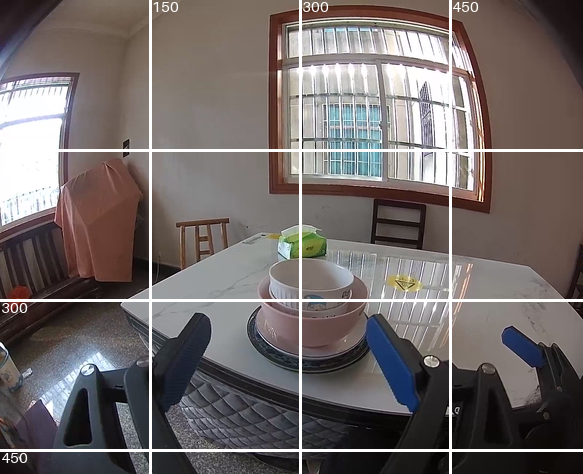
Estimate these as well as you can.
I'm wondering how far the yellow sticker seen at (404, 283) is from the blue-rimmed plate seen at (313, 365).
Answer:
Approximately 37.7 centimeters
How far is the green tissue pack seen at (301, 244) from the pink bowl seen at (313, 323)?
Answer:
Approximately 45.5 centimeters
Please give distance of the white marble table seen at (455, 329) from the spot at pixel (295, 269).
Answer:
Approximately 32.8 centimeters
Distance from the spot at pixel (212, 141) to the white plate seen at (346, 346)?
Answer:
Approximately 171.7 centimeters
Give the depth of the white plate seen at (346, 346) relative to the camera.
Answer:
Approximately 26.6 centimeters
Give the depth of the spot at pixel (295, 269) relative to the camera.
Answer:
Approximately 30.8 centimeters
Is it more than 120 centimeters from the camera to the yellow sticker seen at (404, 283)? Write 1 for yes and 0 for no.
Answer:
0
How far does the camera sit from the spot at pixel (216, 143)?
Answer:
Approximately 150.9 centimeters
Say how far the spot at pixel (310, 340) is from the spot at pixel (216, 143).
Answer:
Approximately 168.0 centimeters
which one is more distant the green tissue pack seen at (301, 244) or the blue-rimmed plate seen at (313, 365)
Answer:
The green tissue pack
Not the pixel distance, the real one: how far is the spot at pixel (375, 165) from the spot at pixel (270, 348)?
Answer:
Approximately 145.7 centimeters
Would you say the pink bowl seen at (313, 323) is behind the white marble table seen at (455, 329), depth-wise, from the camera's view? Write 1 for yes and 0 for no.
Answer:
0
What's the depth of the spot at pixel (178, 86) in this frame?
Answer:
Approximately 145.3 centimeters
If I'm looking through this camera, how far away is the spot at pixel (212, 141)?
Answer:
Approximately 151.4 centimeters
